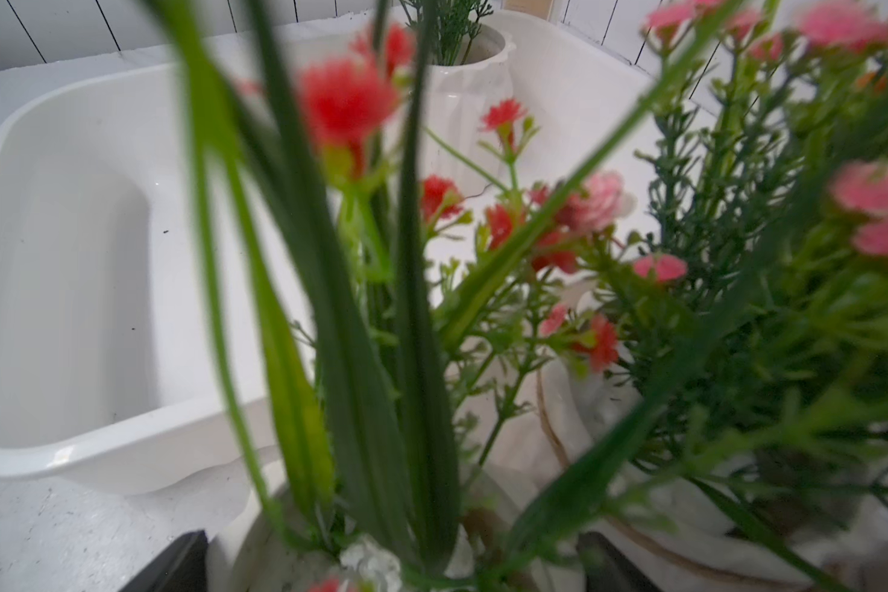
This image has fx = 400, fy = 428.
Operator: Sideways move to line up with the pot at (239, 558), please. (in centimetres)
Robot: Left by 3 centimetres
